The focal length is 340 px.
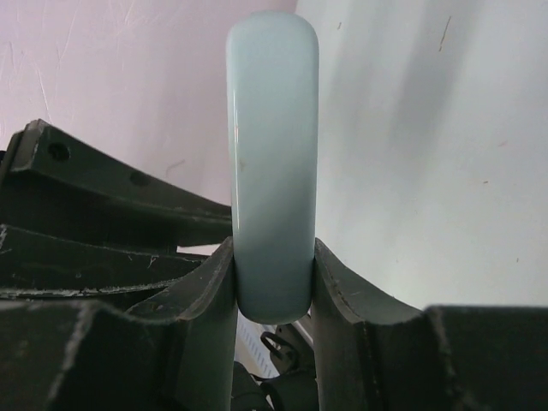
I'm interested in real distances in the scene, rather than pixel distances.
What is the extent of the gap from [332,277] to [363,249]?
0.245 metres

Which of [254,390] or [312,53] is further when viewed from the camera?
[254,390]

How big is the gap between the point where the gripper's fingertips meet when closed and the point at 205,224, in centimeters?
3.5

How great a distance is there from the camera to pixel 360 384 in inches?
2.44

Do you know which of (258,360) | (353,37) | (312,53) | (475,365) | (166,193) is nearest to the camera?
(475,365)

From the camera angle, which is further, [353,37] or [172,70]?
[172,70]

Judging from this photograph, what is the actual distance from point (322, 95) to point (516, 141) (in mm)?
221

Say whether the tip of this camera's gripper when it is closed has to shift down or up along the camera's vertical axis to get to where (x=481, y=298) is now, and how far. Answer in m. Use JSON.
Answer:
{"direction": "down", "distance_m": 0.052}

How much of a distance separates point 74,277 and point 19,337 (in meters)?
0.110

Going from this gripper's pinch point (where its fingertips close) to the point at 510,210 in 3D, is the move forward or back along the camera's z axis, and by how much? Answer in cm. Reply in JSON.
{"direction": "forward", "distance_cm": 6.6}

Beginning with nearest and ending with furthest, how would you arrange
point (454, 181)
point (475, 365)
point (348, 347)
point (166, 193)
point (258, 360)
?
point (475, 365)
point (348, 347)
point (166, 193)
point (454, 181)
point (258, 360)

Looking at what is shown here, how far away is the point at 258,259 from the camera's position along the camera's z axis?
0.393 ft

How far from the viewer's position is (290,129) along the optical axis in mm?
111

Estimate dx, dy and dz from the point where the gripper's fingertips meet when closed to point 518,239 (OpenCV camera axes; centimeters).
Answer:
(16.0, 0.9, 6.2)

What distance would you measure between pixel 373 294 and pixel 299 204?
4.4 cm

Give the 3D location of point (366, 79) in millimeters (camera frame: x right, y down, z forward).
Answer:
(92, -122, 333)

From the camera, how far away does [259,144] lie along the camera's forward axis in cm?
11.2

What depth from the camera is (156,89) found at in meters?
0.444

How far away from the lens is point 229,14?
0.446 meters

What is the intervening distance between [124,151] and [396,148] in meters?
0.356

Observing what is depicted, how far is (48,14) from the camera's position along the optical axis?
365 millimetres

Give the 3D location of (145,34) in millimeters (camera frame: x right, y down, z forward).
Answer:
(-160, -207, 414)

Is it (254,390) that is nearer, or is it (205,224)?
(205,224)

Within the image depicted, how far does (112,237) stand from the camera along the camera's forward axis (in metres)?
0.154

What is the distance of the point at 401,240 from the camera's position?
29.0 cm

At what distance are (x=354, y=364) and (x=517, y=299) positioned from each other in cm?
20.8

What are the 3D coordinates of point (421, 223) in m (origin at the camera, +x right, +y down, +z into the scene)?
(0.122, 0.019, 0.274)
